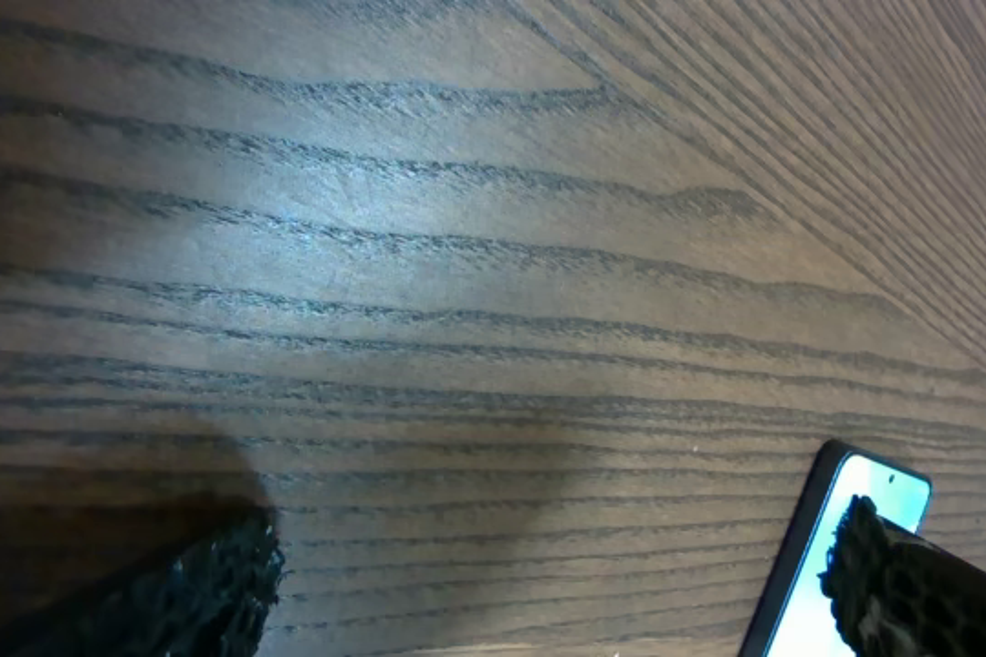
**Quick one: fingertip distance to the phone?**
approx 13.7 cm

